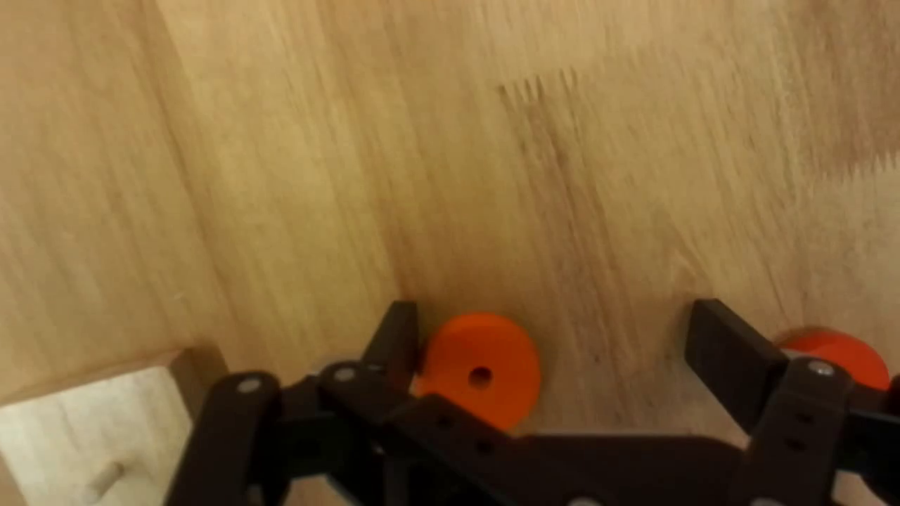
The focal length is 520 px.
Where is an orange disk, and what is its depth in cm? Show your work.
Position in the image: (482, 366)
Edge pixels: (429, 341), (539, 389)
Size in the image = √((539 - 429)² + (389 - 341)²) = 120 px
Actual size ≈ 3.4 cm
Distance from the camera = focal length · actual size / size in the image = 520 · 3.4 / 120 = 14.7 cm
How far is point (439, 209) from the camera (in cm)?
14.6
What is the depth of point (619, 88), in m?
0.141
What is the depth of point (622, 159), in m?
0.145
